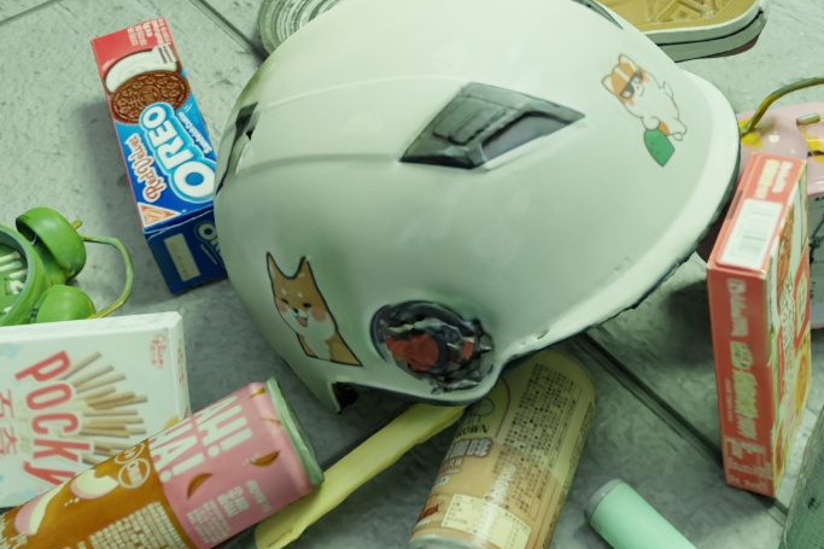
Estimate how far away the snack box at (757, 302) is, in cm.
50.4
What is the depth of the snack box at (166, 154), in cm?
70.8
